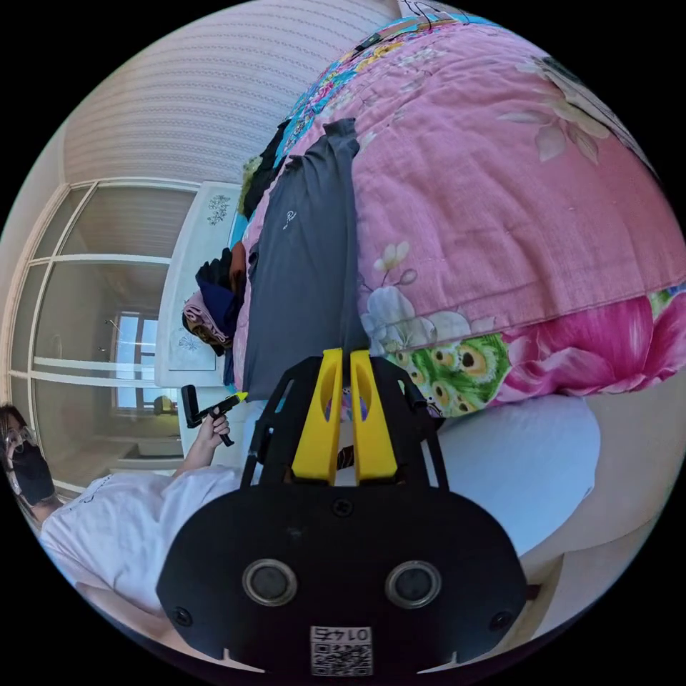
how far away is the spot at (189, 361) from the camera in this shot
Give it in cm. 104.2 cm
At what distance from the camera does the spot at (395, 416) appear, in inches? 3.0 in
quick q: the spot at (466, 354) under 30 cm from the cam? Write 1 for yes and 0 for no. 1
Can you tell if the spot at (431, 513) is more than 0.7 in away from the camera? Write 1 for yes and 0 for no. 1
